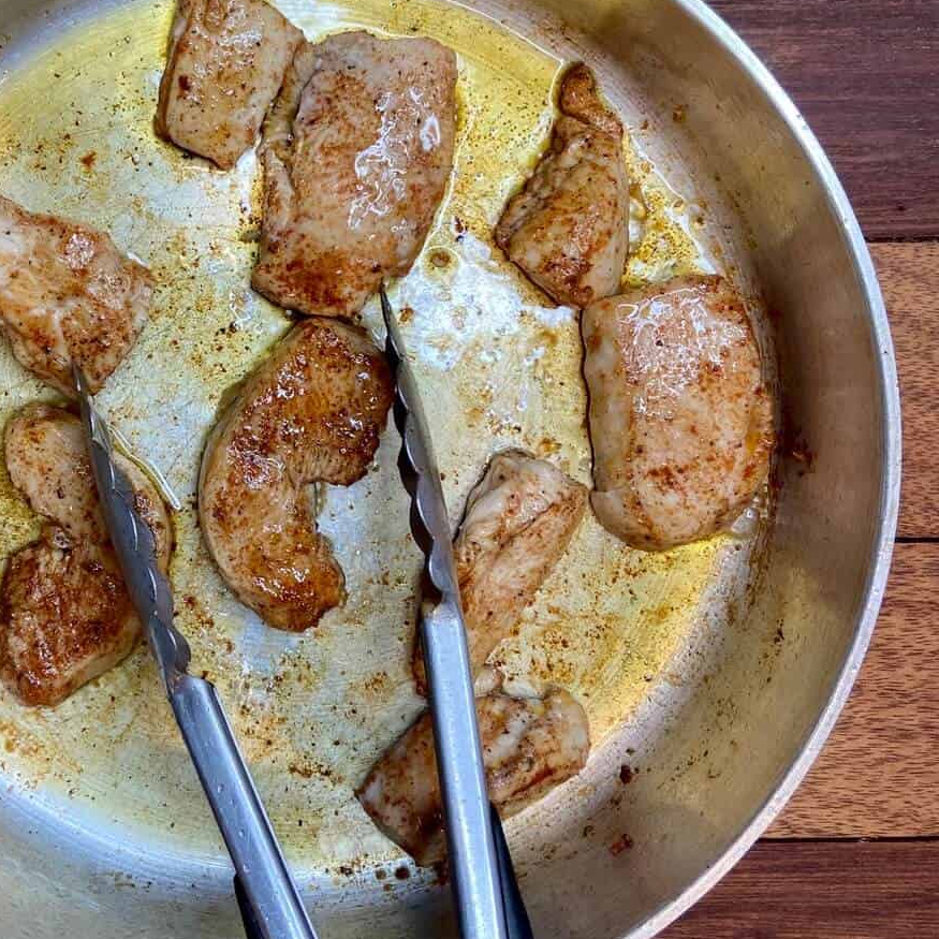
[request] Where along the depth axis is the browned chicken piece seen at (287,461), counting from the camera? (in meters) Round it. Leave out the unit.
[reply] 0.42
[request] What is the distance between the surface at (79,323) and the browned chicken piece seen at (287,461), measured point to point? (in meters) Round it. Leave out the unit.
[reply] 0.06
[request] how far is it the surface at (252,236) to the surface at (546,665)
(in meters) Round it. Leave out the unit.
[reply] 0.14
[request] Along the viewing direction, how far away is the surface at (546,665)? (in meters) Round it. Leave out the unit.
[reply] 0.44
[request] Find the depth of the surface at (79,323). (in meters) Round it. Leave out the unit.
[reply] 0.42
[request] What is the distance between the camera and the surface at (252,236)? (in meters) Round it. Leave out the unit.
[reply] 0.44
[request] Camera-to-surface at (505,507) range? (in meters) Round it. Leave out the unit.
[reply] 0.42
